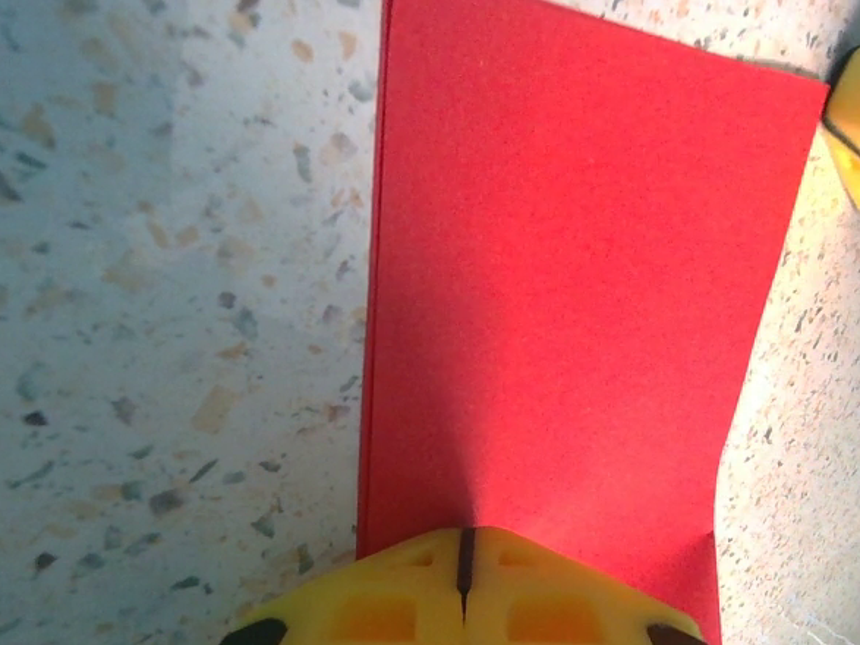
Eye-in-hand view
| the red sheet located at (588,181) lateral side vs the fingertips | right |
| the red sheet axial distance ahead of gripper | 16 millimetres |
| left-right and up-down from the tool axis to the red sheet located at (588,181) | 17 millimetres right / 57 millimetres up |
